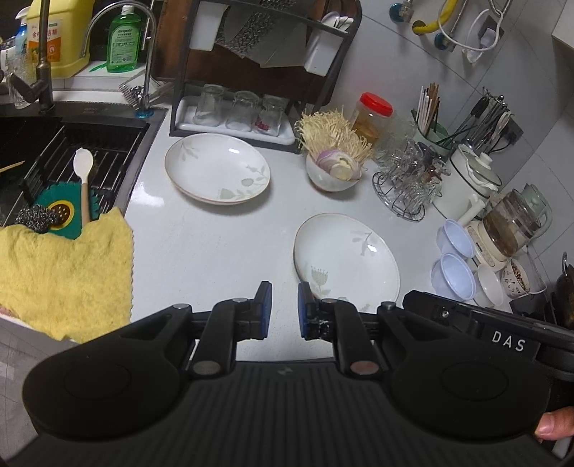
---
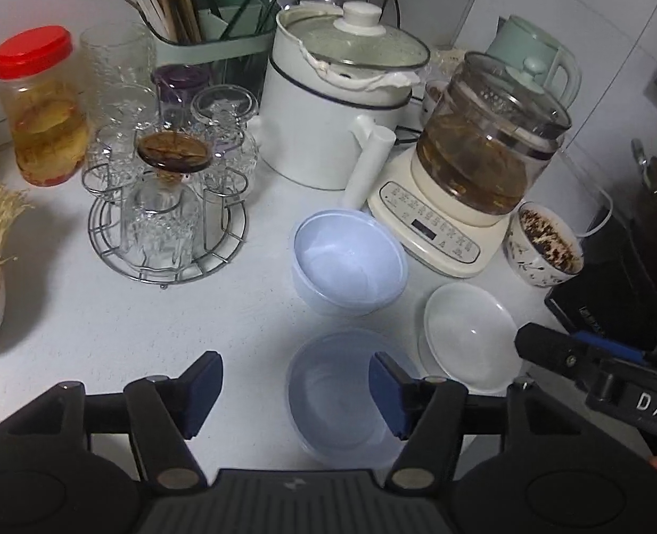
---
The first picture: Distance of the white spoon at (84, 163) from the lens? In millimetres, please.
432 mm
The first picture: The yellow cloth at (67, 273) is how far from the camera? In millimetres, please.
256 mm
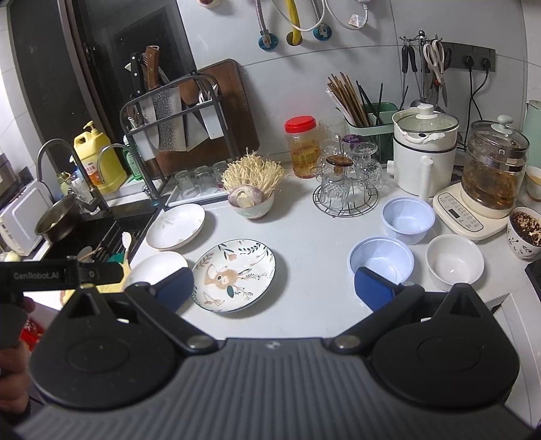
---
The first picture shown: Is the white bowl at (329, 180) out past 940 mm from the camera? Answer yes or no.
no
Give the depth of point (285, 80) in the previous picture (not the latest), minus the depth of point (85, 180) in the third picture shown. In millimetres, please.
-424 mm
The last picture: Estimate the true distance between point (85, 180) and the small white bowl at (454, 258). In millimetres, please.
1217 mm
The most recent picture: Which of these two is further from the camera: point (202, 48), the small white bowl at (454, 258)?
point (202, 48)
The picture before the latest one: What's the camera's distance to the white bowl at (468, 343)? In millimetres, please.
410 mm
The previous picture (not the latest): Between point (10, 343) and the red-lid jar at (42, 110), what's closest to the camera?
point (10, 343)
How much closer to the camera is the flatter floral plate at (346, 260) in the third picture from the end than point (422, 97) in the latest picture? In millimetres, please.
143 mm
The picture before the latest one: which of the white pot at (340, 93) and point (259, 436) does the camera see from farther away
the white pot at (340, 93)
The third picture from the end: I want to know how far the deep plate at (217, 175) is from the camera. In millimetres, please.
467 mm
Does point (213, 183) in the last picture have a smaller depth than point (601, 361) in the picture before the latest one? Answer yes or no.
no
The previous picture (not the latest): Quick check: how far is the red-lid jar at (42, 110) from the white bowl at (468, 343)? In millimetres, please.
520 mm
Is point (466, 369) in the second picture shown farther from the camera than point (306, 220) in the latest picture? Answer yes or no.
no
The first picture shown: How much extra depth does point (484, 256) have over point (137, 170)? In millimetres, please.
174 mm
